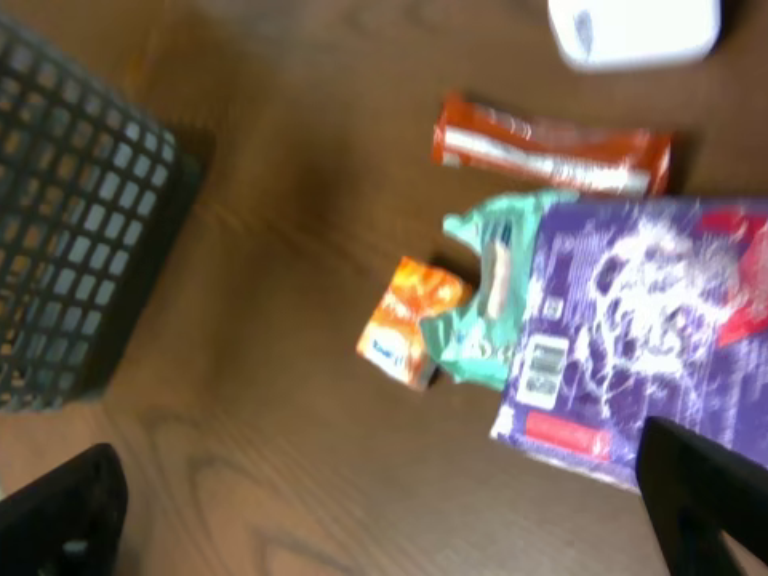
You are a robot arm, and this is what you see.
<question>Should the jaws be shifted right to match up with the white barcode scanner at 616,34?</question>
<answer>Yes</answer>
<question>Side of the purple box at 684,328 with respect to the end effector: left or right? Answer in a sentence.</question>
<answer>With respect to the fingers, the purple box at 684,328 is located on the right.</answer>
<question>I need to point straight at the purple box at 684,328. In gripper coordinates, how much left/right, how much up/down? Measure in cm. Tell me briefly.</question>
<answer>Move 12.6 centimeters right and 3.0 centimeters down.</answer>
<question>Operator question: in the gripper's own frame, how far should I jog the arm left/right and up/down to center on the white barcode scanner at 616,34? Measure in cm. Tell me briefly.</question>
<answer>Move the gripper 14.4 centimeters right and 8.0 centimeters up.</answer>
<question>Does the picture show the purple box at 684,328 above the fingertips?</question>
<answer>Yes.</answer>
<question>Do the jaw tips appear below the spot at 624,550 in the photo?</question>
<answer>No.</answer>
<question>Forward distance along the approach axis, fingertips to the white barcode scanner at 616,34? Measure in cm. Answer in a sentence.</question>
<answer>Depth-wise, along the approach, the white barcode scanner at 616,34 lies in front of the fingers by 26.1 centimeters.</answer>
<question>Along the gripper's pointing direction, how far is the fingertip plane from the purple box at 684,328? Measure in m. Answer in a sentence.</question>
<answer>Ignoring sideways offset, the purple box at 684,328 is ahead of the fingertips along the gripper's pointing direction by 0.109 meters.</answer>
